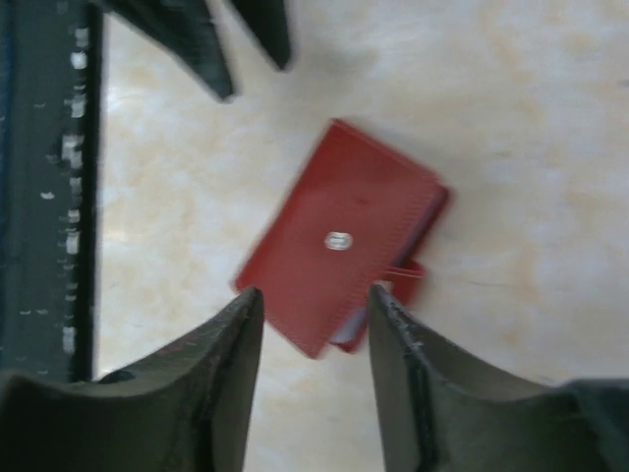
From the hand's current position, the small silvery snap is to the right.
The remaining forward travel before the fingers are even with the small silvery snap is 5.5 centimetres.
